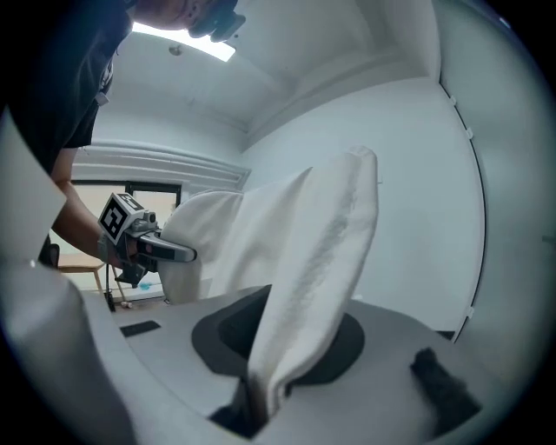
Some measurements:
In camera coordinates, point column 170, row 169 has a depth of 178.0cm.
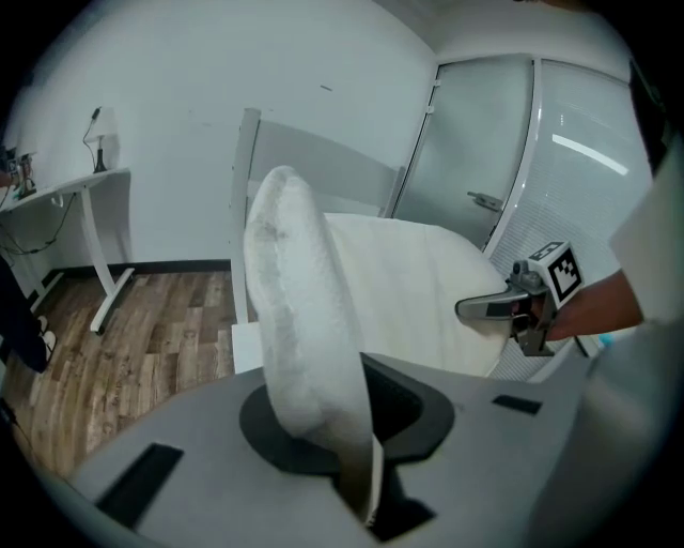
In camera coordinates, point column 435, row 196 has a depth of 116.8cm.
